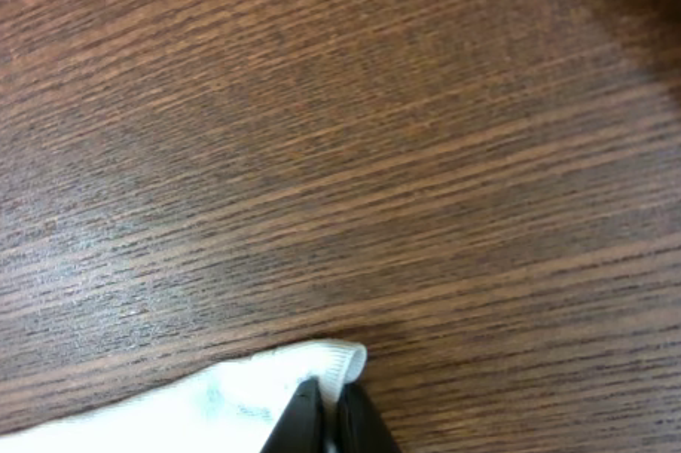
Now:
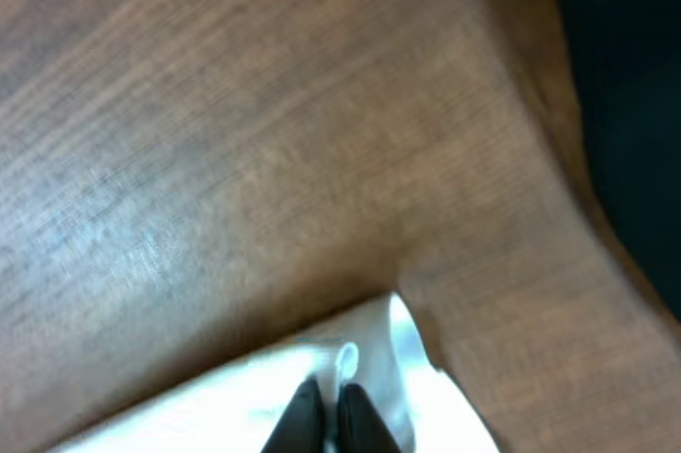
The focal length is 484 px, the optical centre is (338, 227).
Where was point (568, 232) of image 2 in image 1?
out of view
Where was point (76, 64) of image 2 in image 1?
[231, 345]
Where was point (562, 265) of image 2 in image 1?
out of view
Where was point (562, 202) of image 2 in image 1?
out of view
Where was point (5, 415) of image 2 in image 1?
out of view
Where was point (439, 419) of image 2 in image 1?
out of view
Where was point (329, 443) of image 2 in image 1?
on the gripper
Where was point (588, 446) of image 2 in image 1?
out of view
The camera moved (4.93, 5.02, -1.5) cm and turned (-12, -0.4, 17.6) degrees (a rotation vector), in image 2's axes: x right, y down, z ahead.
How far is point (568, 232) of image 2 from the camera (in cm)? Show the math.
Same point in image 1: out of view, so can't triangulate
Depth ≈ 12.2 cm
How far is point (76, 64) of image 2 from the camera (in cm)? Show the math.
Same point in image 1: (231, 345)
Lens distortion: small
Corrected for the turn = (231, 345) rotated by (12, 0.4, -17.6) degrees = (262, 268)
Shift in y = 268 − 64 = 204 px
Pixels from centre = 268 − 227 = 41 px
Depth = (focal length × move down − pixels from centre × move ahead) / shift = (484 × 5.02 − 41 × (-1.5)) / 204 = (2429.68 − (-61.5)) / 204 = 2491.18 / 204 = 12.2 cm
